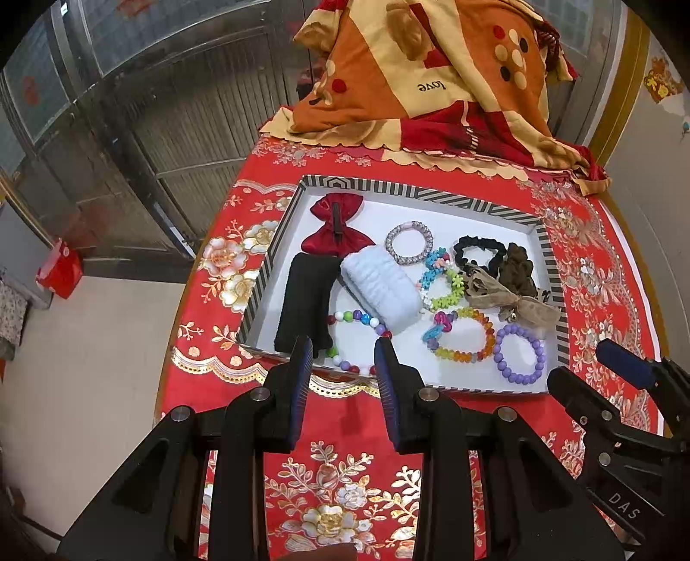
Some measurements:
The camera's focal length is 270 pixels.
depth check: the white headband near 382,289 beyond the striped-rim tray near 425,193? nope
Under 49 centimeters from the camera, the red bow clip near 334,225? yep
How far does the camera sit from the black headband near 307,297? 24 centimeters
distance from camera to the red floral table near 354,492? 18 centimeters
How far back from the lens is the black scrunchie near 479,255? 29 centimeters
